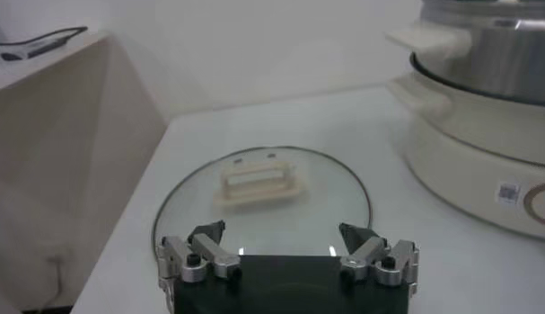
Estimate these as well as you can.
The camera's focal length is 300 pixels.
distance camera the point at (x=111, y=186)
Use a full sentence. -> The depth of the point at (x=111, y=186) is 80.0 cm.
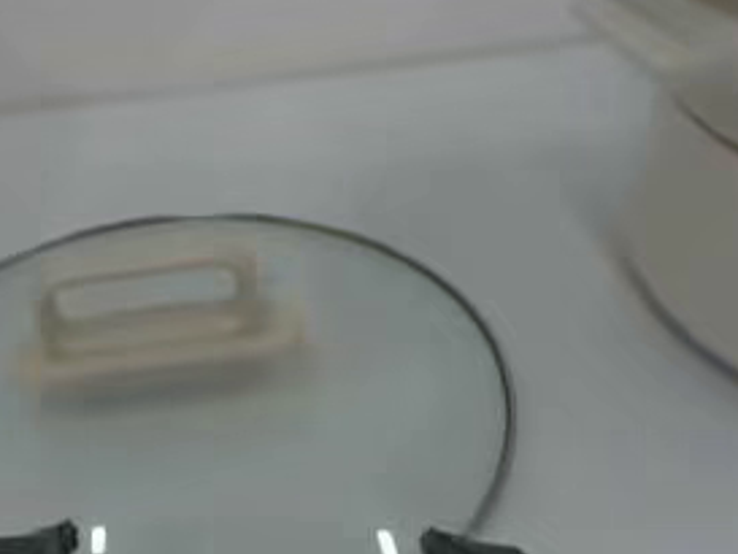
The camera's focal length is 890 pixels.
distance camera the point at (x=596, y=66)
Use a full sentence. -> The depth of the point at (x=596, y=66) is 64.2 cm.
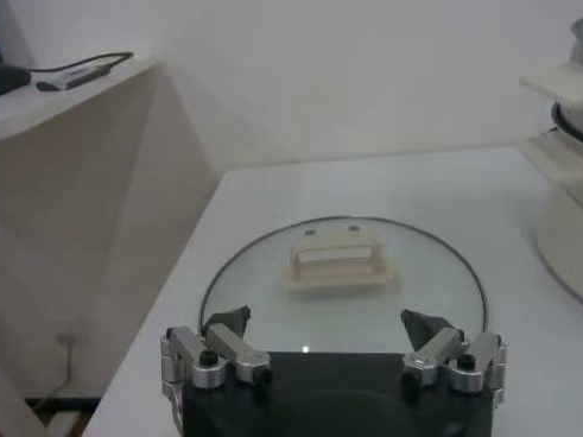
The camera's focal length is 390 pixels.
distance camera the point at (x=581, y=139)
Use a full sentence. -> The depth of the point at (x=581, y=139) is 29.2 cm.
